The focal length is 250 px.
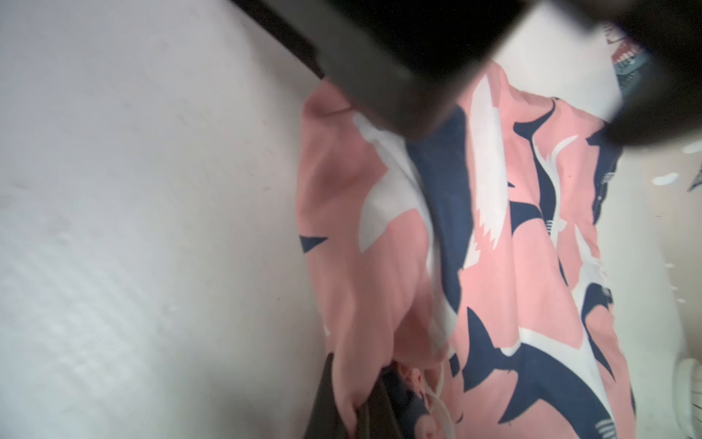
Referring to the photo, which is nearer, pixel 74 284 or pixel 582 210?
pixel 74 284

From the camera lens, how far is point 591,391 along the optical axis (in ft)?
0.488

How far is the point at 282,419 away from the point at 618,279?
434mm

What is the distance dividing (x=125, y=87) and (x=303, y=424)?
140mm

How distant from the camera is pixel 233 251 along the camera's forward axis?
97mm

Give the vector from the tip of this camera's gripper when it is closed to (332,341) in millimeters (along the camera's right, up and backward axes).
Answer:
(-7, 12, 13)

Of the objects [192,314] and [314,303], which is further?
[314,303]

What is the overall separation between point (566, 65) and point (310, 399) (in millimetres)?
366

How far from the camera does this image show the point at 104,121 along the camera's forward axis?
0.256 feet

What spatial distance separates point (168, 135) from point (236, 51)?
0.041 meters

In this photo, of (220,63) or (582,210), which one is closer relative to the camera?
(220,63)

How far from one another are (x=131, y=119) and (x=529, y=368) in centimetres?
22.3

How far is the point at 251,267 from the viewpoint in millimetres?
100

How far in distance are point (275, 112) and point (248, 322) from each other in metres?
0.082

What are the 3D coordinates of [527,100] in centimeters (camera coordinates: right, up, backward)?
(13.3, 8.2, -18.6)

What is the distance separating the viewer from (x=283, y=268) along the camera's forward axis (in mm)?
107

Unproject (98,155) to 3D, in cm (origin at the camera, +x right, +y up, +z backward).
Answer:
(-7.9, 1.8, -7.7)

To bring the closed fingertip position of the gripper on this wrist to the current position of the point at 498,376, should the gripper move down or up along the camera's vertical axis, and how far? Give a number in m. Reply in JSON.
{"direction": "down", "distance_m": 0.031}

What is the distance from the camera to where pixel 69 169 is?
0.243ft

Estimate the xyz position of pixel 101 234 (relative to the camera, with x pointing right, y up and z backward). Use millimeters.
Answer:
(-79, -5, -77)

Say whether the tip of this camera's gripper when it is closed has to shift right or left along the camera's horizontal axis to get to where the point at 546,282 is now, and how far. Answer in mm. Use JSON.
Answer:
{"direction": "right", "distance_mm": 128}

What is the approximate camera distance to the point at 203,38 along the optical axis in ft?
0.302

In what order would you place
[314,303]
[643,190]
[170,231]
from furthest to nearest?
[643,190], [314,303], [170,231]

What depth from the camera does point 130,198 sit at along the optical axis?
0.081 m

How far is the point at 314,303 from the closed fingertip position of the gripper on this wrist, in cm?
2.9

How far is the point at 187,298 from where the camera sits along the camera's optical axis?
0.292 feet

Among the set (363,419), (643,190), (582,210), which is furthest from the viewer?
(643,190)
